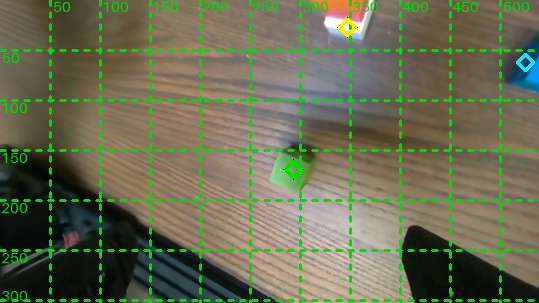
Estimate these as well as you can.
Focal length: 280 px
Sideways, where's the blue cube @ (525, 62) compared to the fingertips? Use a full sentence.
Taken left-right from the claw, the blue cube @ (525, 62) is located 15.0 centimeters to the right.

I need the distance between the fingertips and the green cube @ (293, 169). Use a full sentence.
The green cube @ (293, 169) lies roughly 11.5 centimeters from the fingertips.

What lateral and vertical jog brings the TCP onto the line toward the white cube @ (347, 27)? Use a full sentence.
Aiming the tool tip at the white cube @ (347, 27) without moving forward requires 5.1 centimeters to the right and 6.1 centimeters up.

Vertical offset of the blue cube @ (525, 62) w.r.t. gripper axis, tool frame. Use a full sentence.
In the gripper's frame, the blue cube @ (525, 62) sits relative to its pointing line, up or down, at 4.5 centimeters up.

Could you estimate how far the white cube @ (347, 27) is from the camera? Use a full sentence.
The distance between the lens and the white cube @ (347, 27) is 18.8 centimeters.

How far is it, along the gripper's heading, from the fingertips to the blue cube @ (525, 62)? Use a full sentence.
Moving straight along its axis, the tool tip reaches the level of the blue cube @ (525, 62) after 9.8 centimeters.

